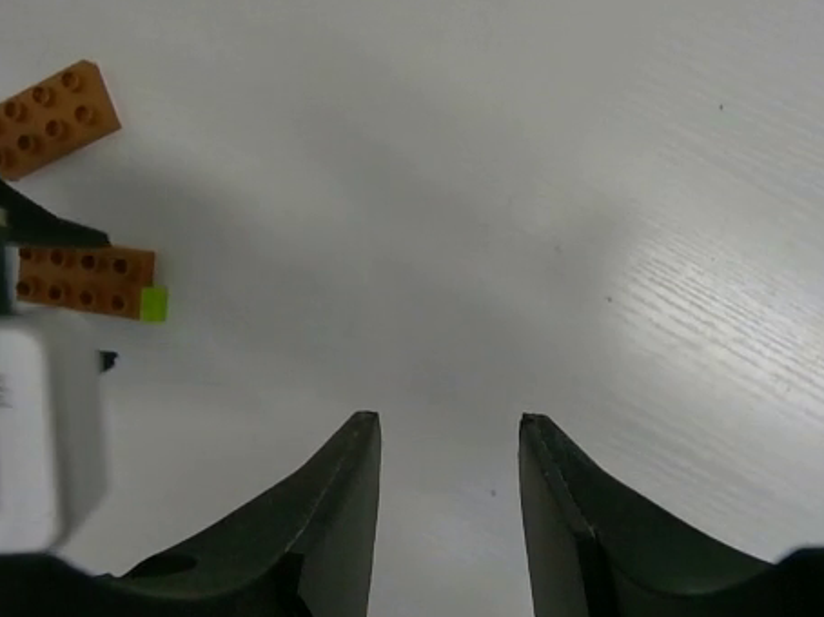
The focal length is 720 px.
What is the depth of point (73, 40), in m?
0.32
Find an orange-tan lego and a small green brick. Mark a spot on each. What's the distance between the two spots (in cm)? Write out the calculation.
Orange-tan lego: pixel (62, 113), depth ≈ 31.7 cm
Small green brick: pixel (155, 296), depth ≈ 32.0 cm
Offset across the image ≈ 9.2 cm
Depth offset = 32.0 − 31.7 = 0.3 cm
Straight-line distance = √(offset across the image² + depth offset²) = √(9.2² + 0.3²) = 9.2 cm
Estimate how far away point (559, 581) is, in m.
0.09
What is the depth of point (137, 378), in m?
0.33
